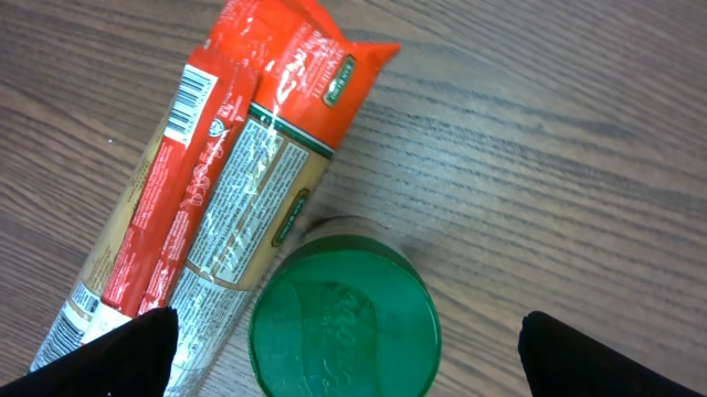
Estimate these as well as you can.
(1) Fingertips: closer than 6 cm to the green lid at pixel (347, 336)? Reply YES or NO.
Solution: YES
